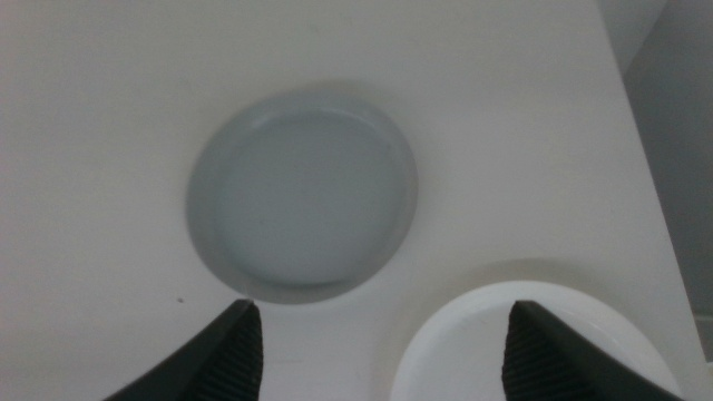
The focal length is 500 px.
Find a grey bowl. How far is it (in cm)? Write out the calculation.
Location: (303, 206)
Endpoints: (197, 249), (406, 144)
Size in pixels = sqrt((406 - 197)**2 + (249 - 144)**2) = 234 px
True size ~ 19.2 cm
Distance = focal length * true size / size in pixels = 500 * 19.2 / 234 = 41.0 cm
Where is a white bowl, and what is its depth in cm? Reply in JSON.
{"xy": [468, 351], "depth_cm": 36.5}
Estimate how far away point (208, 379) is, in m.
0.08
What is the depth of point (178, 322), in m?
0.39
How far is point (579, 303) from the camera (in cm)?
36.0
